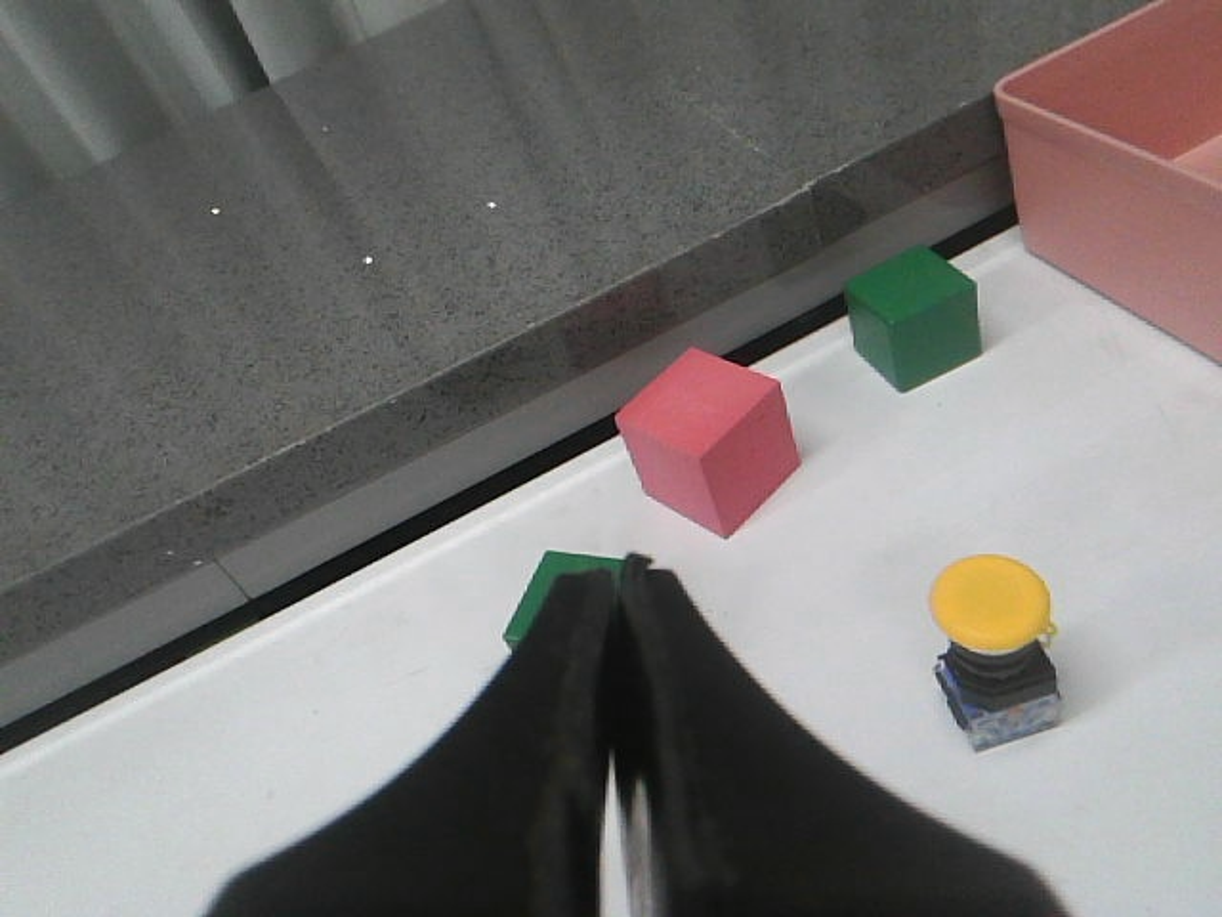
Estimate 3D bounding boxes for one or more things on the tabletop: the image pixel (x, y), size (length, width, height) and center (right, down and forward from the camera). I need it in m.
1. red cube: [709, 438]; [0.065, 0.060, 0.060]; [0.050, -0.004, 0.475] m

